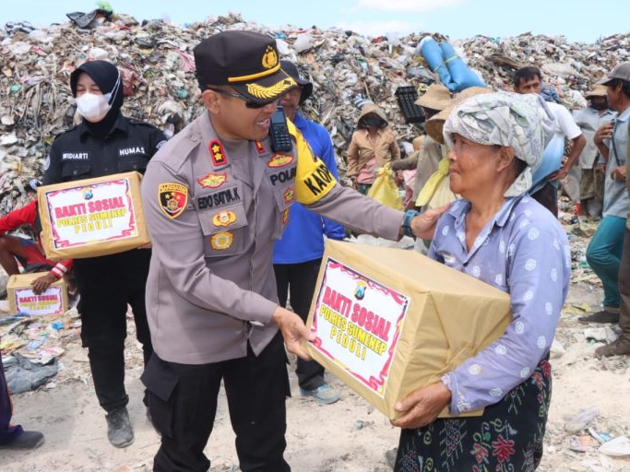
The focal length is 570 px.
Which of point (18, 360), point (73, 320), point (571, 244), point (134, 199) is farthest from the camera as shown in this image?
point (571, 244)

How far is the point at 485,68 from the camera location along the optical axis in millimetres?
13006

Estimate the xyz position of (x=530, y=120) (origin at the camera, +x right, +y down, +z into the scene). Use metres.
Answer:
(0.61, -0.33, 1.63)

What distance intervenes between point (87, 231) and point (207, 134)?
1312 mm

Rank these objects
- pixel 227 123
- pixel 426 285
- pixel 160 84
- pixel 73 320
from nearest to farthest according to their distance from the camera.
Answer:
pixel 426 285 → pixel 227 123 → pixel 73 320 → pixel 160 84

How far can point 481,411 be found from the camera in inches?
64.2

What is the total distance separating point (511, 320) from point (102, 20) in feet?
36.8

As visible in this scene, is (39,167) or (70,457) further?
(39,167)

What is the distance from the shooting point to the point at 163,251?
6.44ft

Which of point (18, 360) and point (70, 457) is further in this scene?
point (18, 360)

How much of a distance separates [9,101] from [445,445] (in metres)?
8.45

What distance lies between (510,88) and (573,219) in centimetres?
542

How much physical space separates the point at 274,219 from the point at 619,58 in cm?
1634

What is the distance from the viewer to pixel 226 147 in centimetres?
207

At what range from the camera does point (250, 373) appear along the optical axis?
88.2 inches

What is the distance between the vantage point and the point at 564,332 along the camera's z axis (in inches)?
190

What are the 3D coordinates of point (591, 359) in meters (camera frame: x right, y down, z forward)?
(2.06, 0.92, 4.31)

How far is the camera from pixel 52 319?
563cm

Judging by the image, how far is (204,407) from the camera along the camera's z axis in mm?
2166

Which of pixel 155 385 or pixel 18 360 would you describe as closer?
pixel 155 385

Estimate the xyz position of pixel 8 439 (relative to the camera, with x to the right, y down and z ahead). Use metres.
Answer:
(-1.81, 1.20, 3.37)

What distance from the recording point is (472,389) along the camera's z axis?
1.53m

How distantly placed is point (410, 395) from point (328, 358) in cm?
32
